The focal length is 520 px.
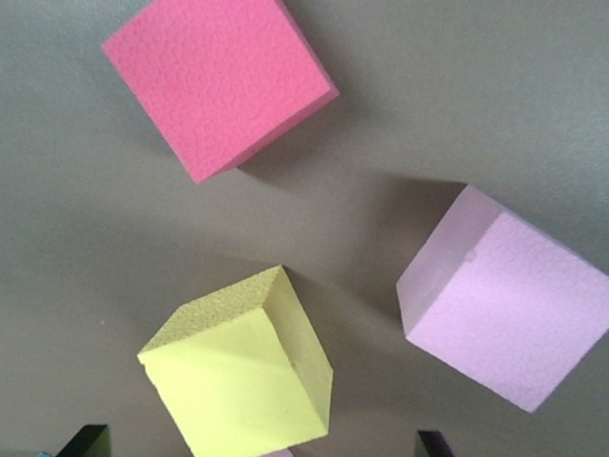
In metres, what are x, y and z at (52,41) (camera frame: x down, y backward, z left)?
(-0.087, -0.245, 0.119)

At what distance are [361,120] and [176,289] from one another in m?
0.127

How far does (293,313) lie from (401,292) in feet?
0.169

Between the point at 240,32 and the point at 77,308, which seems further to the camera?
the point at 77,308

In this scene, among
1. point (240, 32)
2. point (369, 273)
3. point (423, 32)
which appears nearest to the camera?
point (240, 32)

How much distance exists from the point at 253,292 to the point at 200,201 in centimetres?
5.7

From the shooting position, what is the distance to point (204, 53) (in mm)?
183

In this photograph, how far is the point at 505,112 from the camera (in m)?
0.235

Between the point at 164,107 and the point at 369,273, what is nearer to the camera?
the point at 164,107

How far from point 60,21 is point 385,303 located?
0.205 meters

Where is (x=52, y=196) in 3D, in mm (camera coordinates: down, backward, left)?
(-16, -262, 129)

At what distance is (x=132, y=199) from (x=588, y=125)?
21.6cm

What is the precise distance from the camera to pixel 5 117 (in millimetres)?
255

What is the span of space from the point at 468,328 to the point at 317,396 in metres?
0.073

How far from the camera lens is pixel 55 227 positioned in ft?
0.874

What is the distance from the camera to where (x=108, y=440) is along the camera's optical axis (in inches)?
5.79

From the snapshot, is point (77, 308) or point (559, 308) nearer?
point (559, 308)

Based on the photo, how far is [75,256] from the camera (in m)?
0.269

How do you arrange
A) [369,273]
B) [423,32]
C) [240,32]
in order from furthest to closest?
1. [369,273]
2. [423,32]
3. [240,32]

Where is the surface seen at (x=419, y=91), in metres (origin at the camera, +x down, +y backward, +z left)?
(-0.061, -0.236, -0.051)

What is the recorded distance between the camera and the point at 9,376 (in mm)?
290

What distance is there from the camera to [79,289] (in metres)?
0.273

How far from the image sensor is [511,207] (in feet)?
0.800
